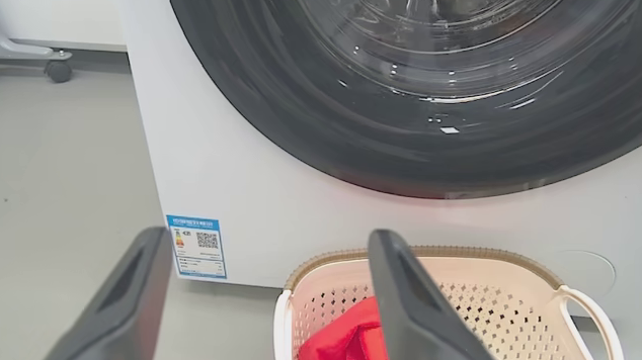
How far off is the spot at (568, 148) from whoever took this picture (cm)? Looks like 42.6 cm.
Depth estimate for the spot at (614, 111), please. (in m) It's 0.405 m away.
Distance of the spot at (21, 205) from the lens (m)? Somewhere near 0.763 m.
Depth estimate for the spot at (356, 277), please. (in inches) 20.7 in.
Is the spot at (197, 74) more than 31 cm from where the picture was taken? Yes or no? yes
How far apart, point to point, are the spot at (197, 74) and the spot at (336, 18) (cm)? Approximately 13.5 cm.
